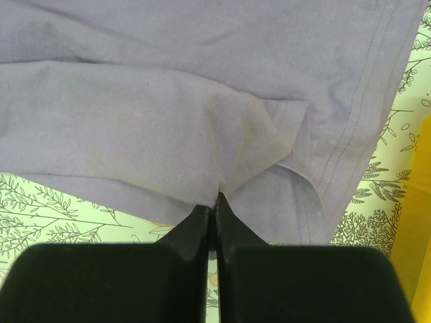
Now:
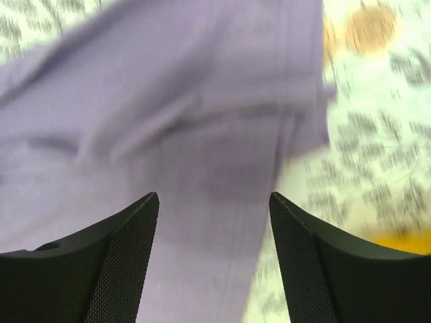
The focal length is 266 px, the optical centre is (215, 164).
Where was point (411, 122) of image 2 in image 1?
out of view
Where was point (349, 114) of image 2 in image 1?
out of view
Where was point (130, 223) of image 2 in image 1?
on the gripper
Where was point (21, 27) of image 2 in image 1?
out of view
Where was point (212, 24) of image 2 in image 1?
out of view
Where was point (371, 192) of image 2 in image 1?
out of view
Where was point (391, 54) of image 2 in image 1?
out of view
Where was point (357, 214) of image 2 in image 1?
[421, 84]
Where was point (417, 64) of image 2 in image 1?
out of view
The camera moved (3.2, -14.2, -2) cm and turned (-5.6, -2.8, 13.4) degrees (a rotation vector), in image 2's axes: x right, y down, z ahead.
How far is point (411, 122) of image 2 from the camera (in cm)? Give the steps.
Match in image 1: out of view, so can't triangulate
Estimated depth ≈ 16.9 cm
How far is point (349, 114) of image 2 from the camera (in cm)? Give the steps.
Match in image 1: out of view, so can't triangulate
Estimated depth ≈ 17.0 cm
